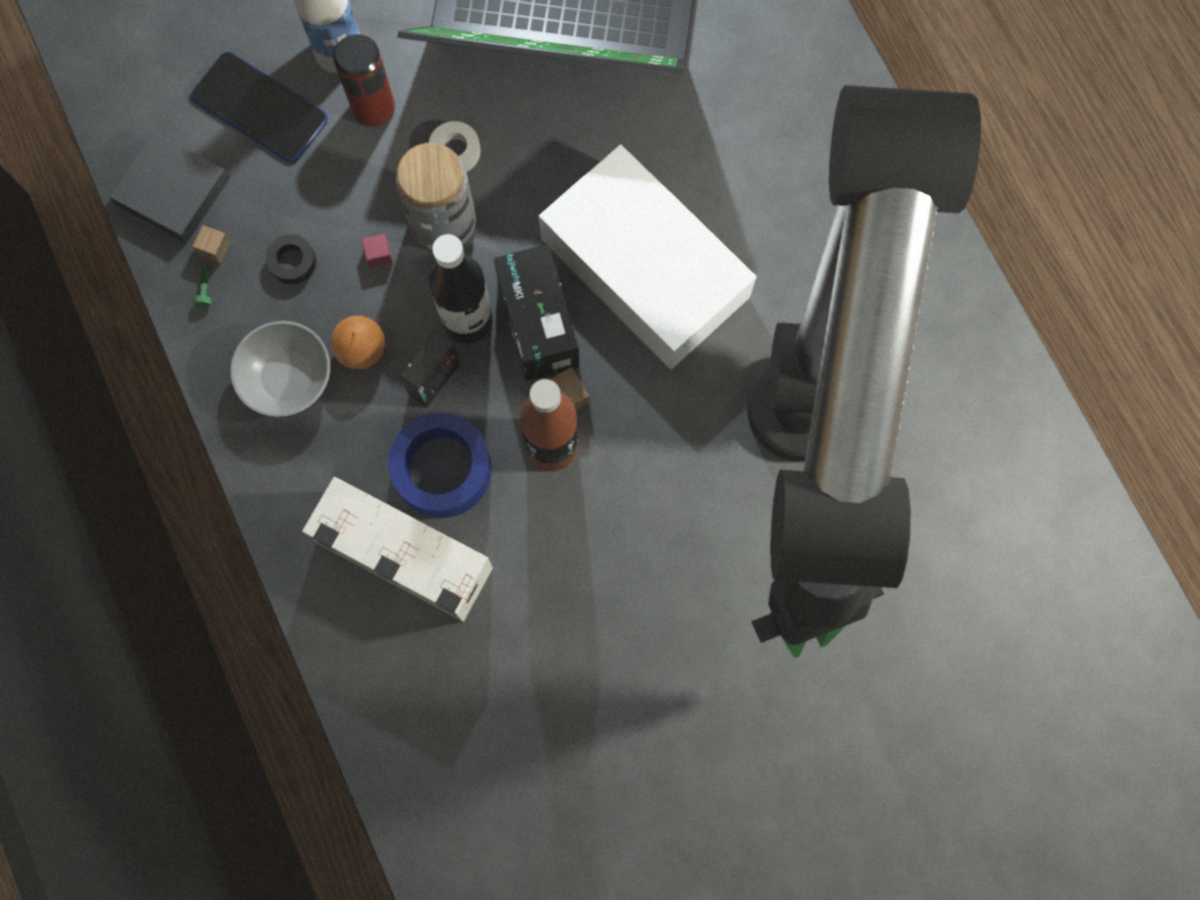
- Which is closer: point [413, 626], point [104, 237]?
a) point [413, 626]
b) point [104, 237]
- a
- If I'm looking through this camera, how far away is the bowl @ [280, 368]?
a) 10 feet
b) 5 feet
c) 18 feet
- b
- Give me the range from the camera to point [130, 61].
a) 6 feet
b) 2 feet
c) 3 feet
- a
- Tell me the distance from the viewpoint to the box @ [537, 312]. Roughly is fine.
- 5 feet
